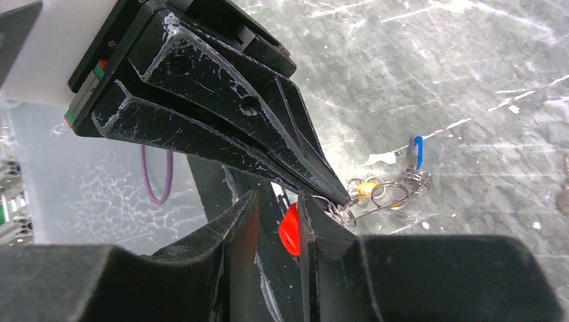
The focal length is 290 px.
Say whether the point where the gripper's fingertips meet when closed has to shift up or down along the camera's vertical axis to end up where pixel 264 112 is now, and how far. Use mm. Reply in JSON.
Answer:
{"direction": "up", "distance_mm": 39}

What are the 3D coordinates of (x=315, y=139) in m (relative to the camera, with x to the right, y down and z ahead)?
(0.016, -0.012, 0.175)

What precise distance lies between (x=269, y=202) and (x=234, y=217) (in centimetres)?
26.9

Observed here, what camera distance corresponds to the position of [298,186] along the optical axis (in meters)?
0.151

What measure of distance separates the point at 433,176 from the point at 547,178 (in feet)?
0.319

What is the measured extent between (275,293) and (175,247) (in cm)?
31.4

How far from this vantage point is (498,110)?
11.25 inches

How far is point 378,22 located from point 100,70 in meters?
0.313

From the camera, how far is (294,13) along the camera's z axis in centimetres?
37.3

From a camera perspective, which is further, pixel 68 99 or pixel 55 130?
pixel 55 130

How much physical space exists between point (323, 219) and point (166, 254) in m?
0.052

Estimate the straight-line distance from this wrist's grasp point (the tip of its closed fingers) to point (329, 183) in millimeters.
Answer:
27

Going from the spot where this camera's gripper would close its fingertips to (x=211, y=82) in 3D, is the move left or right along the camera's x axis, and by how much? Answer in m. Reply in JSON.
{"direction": "left", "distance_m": 0.024}

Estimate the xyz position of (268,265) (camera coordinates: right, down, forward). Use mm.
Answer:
(-26, 132, 362)

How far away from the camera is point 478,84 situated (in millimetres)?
293

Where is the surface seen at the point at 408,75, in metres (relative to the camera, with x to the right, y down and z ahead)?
(0.130, -0.092, 0.318)

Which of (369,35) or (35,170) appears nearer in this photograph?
(369,35)

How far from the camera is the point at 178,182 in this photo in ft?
1.376

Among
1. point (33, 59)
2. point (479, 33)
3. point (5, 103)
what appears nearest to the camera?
point (33, 59)

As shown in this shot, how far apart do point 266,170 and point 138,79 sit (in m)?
0.066

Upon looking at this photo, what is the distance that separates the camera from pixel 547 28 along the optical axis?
275mm

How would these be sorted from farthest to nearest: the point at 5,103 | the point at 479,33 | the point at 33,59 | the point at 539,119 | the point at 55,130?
the point at 5,103 > the point at 55,130 > the point at 479,33 > the point at 539,119 > the point at 33,59

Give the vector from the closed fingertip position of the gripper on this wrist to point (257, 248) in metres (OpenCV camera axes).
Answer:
(-0.034, 0.094, 0.219)

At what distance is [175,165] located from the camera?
0.424 meters

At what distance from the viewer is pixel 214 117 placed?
4.91 inches

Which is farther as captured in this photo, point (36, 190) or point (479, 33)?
point (36, 190)

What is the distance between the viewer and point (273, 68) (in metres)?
0.161
